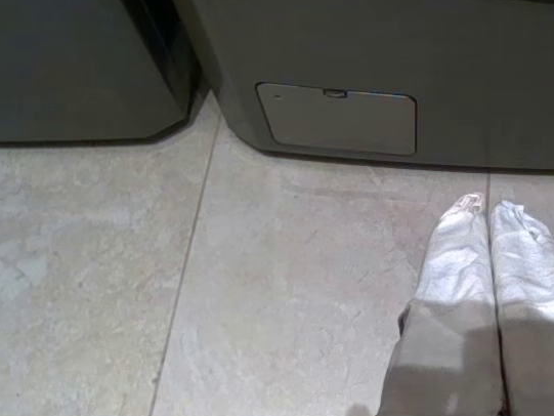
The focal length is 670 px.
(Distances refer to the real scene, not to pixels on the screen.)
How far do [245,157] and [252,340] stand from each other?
227mm

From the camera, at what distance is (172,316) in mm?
760

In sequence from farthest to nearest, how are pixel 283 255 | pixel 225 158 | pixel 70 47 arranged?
pixel 225 158 → pixel 283 255 → pixel 70 47

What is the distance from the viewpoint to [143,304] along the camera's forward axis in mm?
772

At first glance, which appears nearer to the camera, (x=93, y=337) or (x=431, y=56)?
(x=431, y=56)

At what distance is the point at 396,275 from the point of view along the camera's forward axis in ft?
2.405

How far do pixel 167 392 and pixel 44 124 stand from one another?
12.92 inches

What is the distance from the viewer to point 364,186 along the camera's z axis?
792mm

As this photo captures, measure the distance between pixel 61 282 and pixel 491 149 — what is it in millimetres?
491

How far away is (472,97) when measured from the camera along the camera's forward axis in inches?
25.06

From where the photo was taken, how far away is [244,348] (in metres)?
0.728

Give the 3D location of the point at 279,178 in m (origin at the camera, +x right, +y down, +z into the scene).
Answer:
(0.005, -0.034, 0.817)

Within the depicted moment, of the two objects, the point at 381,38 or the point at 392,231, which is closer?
the point at 381,38

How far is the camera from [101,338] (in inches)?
30.04

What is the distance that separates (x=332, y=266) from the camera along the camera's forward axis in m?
0.753

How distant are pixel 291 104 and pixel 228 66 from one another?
72 mm

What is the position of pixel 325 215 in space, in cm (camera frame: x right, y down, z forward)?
(5.6, 0.8, 78.4)

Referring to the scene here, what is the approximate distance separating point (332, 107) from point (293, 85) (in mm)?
46

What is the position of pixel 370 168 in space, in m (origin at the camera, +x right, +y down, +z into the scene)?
(0.110, -0.047, 0.801)

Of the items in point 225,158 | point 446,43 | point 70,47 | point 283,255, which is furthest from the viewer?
point 225,158

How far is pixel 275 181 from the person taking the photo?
816 mm

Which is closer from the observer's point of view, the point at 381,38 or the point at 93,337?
the point at 381,38

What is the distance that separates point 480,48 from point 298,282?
32.0cm
